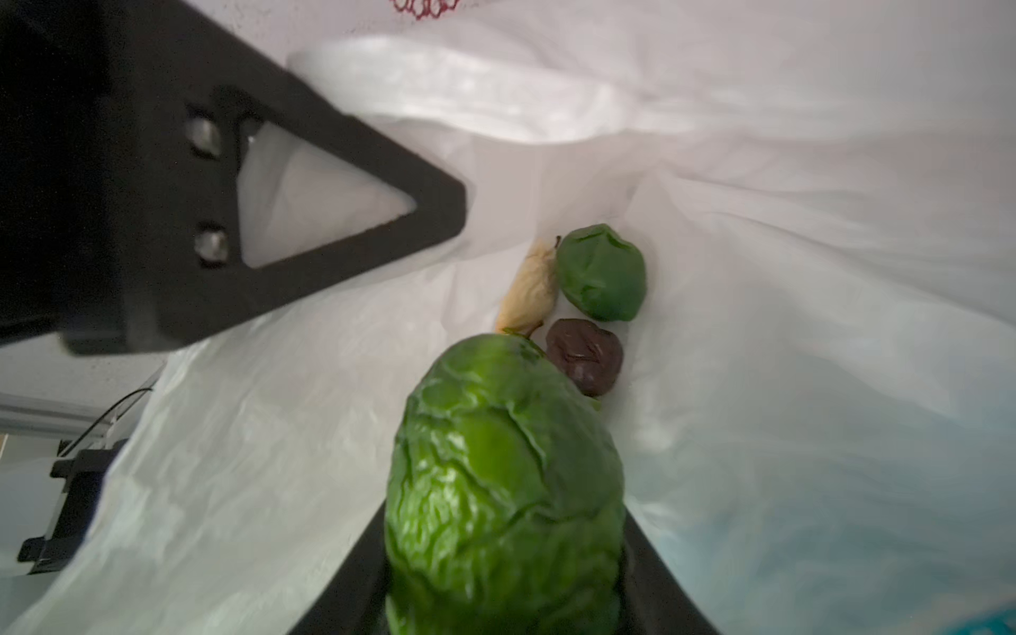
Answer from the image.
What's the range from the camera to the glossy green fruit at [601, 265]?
26.6 centimetres.

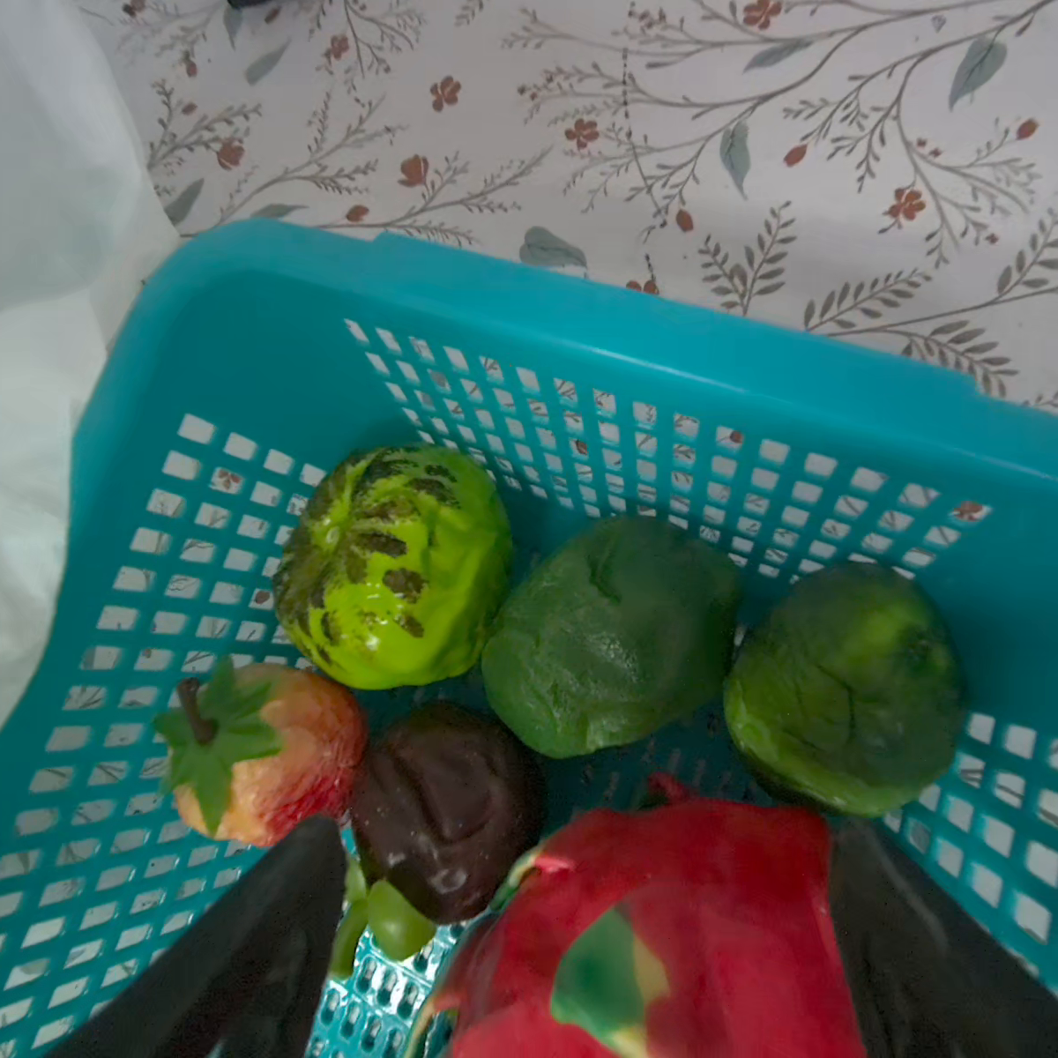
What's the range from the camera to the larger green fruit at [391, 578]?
16.5 centimetres.

